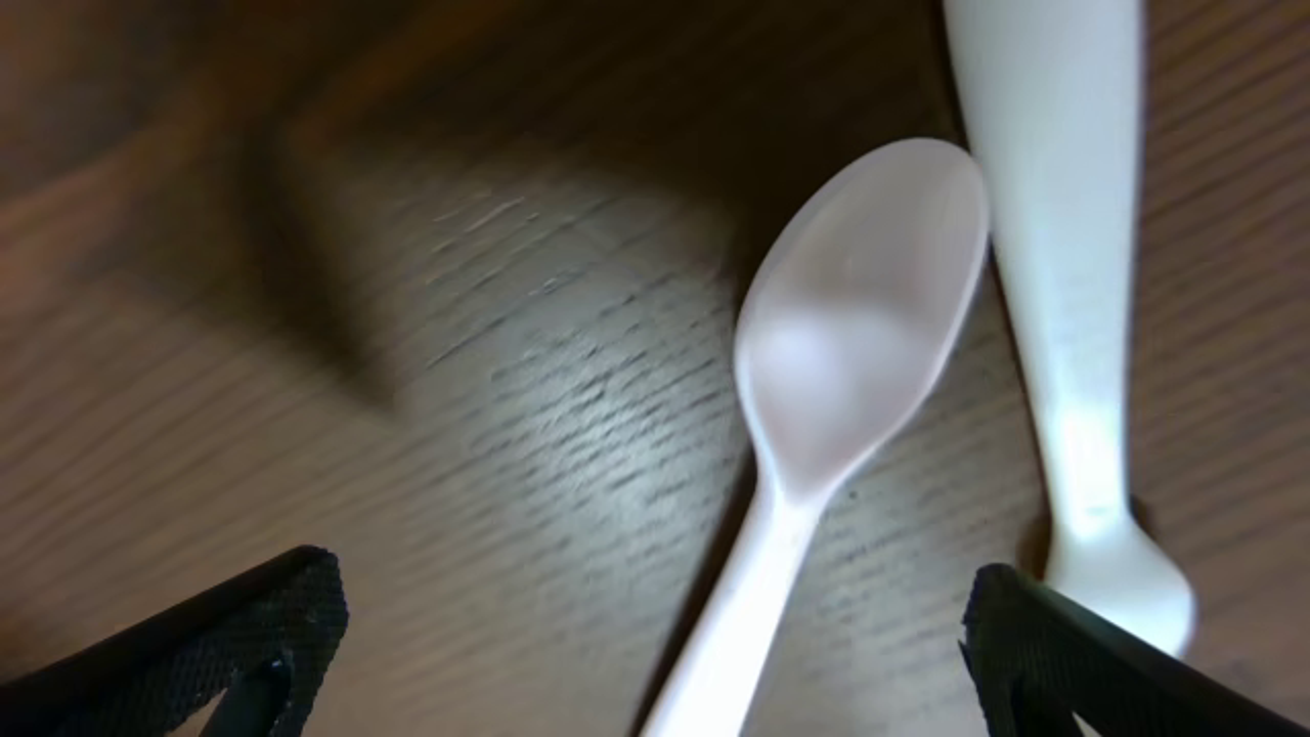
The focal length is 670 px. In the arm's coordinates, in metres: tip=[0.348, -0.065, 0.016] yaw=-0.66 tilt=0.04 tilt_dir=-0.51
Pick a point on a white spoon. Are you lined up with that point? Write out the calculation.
White spoon: at (862, 289)
Where the gripper would land: (643, 490)
Gap right in the image ~ 0.034 m
Gap up in the image ~ 0.039 m
Image right, in the arm's axes = (cos(yaw), sin(yaw)) = (cos(-0.66), sin(-0.66)) = (0.790, -0.613)
Image up, in the arm's axes = (-sin(yaw), cos(yaw)) = (0.613, 0.790)
Move = gap right * image right + gap up * image up = 0.034 * (0.790, -0.613) + 0.039 * (0.613, 0.790) = (0.051, 0.010) m
New position = tip + move = (0.348, -0.065) + (0.051, 0.010) = (0.399, -0.055) m
Distance to move = sqrt(0.051**2 + 0.010**2) = 0.052 m
Lined up (within 0.02 m)? 0.052 >= 0.02, so no
